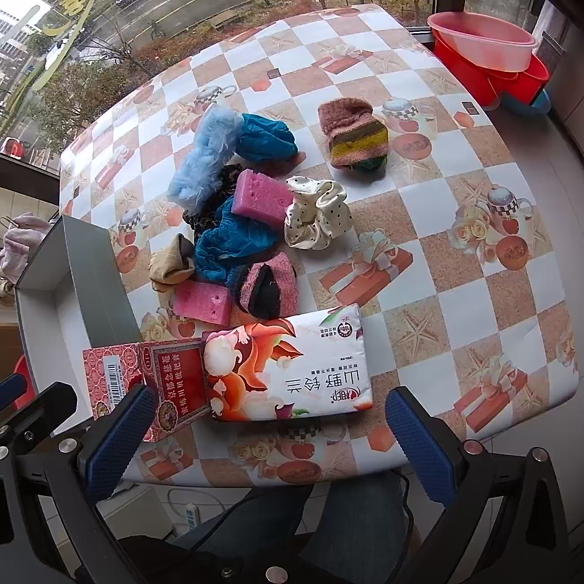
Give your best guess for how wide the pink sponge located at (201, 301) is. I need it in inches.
1.7 in

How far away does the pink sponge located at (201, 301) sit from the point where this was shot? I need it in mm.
The depth is 311 mm.

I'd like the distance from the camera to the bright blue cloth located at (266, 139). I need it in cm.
That's 27.0 cm.

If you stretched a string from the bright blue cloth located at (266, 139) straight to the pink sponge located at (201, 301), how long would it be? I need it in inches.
roughly 7.9 in

